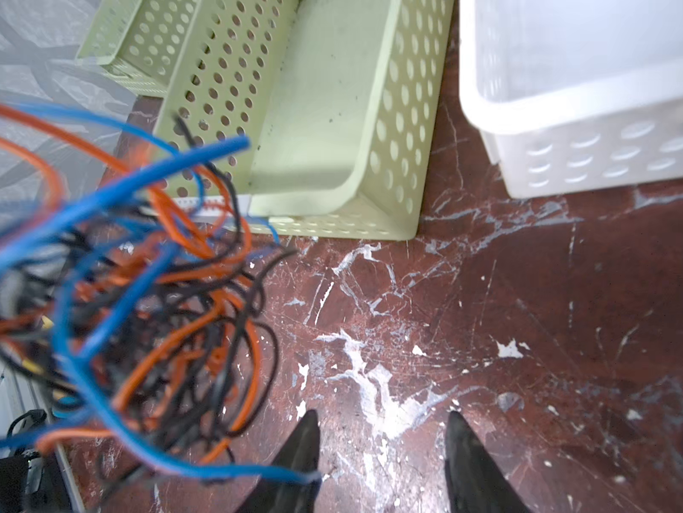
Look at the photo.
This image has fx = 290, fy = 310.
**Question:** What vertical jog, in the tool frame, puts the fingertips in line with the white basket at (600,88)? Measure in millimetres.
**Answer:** up: 91

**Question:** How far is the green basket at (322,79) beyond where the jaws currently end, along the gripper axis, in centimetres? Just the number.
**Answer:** 25.3

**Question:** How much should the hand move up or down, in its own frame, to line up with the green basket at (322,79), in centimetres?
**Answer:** up: 10.6

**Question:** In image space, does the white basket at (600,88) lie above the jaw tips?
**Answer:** yes

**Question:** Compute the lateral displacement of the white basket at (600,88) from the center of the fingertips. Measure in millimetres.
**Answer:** right: 63

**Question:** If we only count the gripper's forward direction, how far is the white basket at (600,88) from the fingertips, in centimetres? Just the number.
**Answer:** 2.9

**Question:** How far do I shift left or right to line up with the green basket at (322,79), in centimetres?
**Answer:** left: 4.9

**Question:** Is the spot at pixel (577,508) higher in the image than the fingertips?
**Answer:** no

